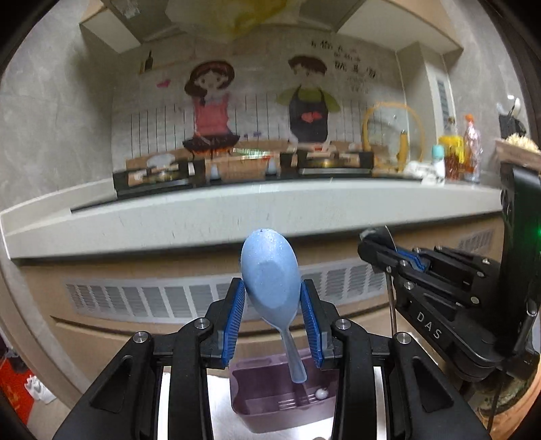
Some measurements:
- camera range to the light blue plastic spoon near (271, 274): 113 mm.
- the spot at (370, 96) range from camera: 733 mm.
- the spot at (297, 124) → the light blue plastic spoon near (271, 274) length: 775 mm.
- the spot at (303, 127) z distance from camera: 751 mm.
